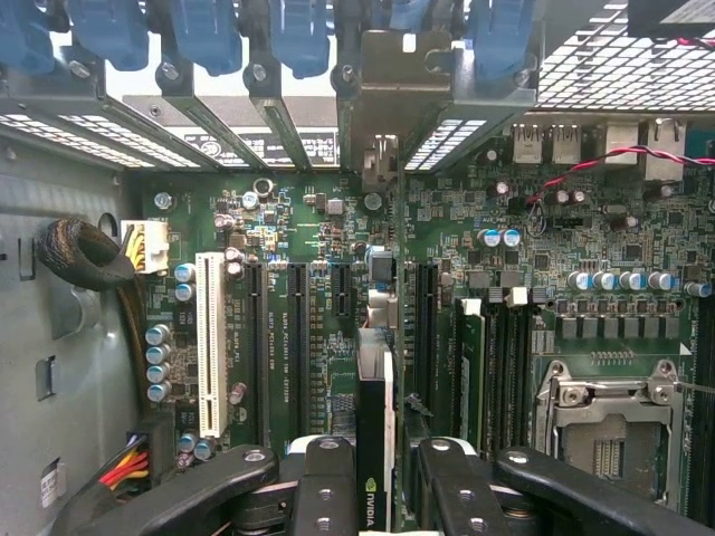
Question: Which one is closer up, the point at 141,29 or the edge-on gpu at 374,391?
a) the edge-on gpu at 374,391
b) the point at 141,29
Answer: b) the point at 141,29

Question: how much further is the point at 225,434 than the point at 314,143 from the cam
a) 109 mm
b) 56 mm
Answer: b) 56 mm

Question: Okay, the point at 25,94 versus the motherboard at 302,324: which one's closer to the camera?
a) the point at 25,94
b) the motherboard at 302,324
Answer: a) the point at 25,94

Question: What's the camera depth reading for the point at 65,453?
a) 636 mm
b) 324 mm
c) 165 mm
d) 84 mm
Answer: c) 165 mm

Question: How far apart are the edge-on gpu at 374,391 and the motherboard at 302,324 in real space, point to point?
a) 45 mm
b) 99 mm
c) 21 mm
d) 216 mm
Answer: b) 99 mm

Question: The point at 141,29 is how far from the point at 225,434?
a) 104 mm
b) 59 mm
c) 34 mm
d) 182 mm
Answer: d) 182 mm

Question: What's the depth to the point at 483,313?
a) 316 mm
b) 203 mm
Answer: b) 203 mm

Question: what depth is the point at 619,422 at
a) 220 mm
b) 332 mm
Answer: a) 220 mm

